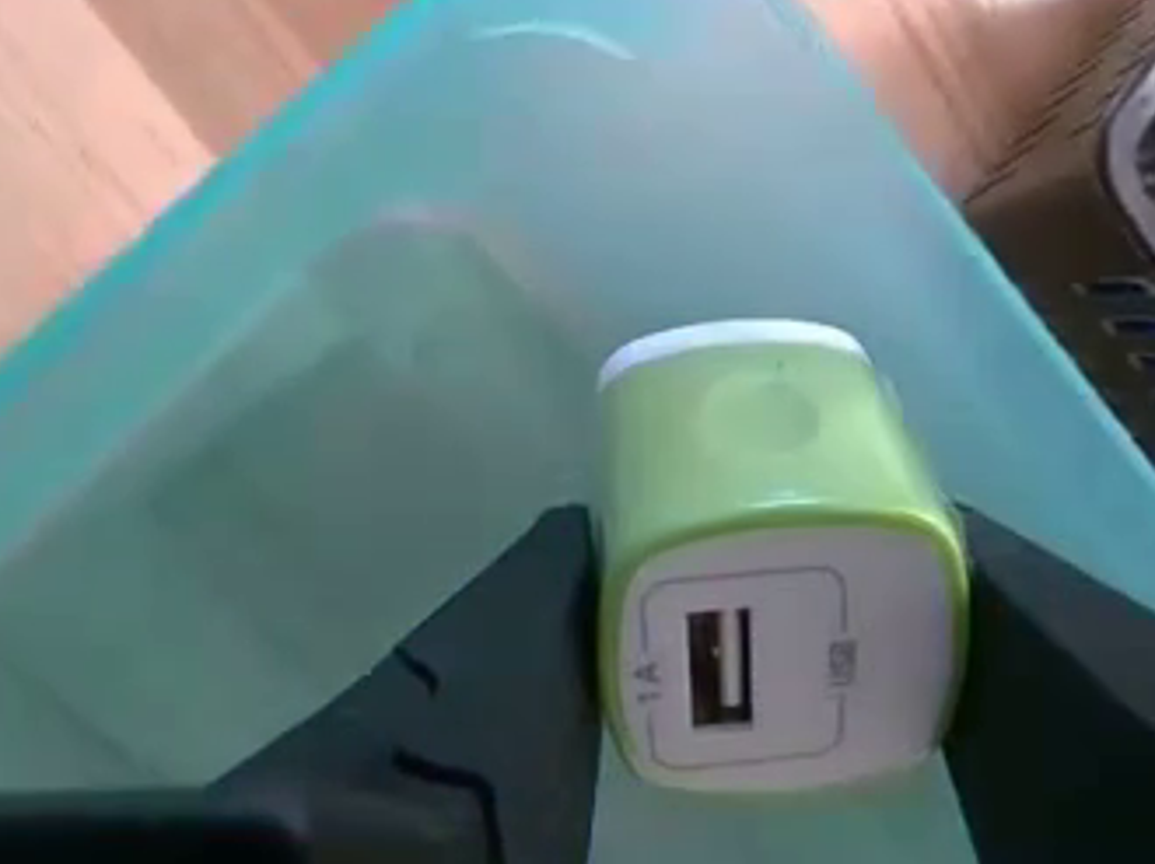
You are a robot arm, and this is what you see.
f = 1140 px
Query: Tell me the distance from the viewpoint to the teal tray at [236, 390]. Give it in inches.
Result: about 5.3 inches
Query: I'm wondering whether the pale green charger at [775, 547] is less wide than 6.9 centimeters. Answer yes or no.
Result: yes
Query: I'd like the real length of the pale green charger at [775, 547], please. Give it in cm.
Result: about 4.1 centimeters
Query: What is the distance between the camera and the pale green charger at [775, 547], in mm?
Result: about 83 millimeters
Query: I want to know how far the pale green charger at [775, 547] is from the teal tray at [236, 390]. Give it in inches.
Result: about 3.1 inches
